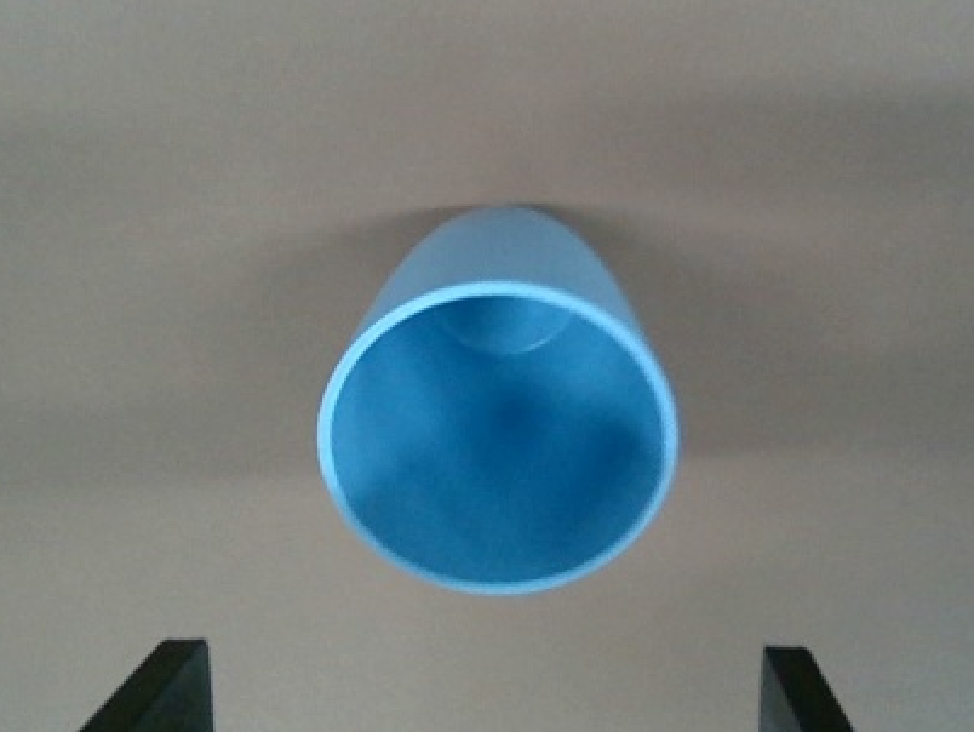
What's the fingertip-to-target distance if the target is the small matte blue tapered cup, in cm? Just the number. -> 11.4
